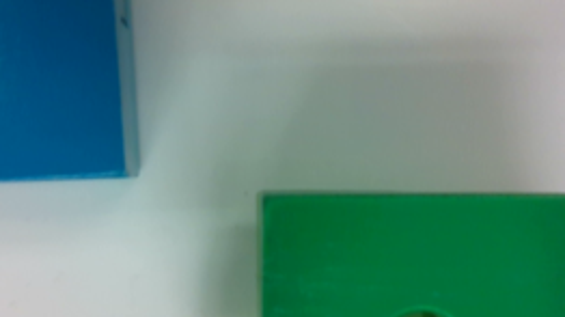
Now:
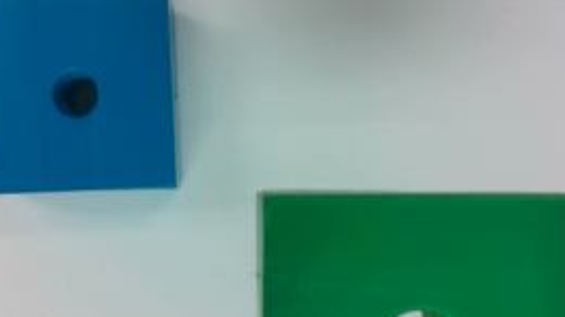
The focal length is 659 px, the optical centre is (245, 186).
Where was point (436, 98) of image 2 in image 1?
[552, 30]
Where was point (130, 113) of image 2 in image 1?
[40, 45]
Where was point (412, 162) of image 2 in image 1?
[514, 136]
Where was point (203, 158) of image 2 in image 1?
[176, 131]
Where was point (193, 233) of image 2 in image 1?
[159, 253]
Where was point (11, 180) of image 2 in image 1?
out of view
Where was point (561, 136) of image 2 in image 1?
out of view
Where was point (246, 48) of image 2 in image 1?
out of view
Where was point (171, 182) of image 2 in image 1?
[117, 168]
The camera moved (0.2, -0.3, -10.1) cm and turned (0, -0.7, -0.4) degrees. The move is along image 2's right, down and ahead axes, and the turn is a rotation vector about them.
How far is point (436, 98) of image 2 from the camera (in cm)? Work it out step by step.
Match in image 1: (552, 30)
Lens distortion: small
Without the rotation = (552, 30) rotated by (0, 0.7, 0.4) degrees = (563, 31)
Disparity in x = 563 - 436 = 127 px
Pixels from centre = 563 - 245 = 318 px
Depth = (focal length * move right - pixels from centre * move ahead) / disparity = (659 * 0.2 - 318 * (-10.1)) / 127 = (131.8 - (-3211.8)) / 127 = 3343.6 / 127 = 26.3 cm
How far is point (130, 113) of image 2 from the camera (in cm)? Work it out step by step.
Match in image 1: (40, 45)
Lens distortion: small
Without the rotation = (40, 45) rotated by (0, 0.7, 0.4) degrees = (50, 44)
Disparity in x = 50 - 130 = -80 px
Pixels from centre = 50 - 245 = -195 px
Depth = (focal length * move right - pixels from centre * move ahead) / disparity = (659 * 0.2 - (-195) * (-10.1)) / (-80) = (131.8 - 1969.5) / (-80) = -1837.7 / (-80) = 23.0 cm
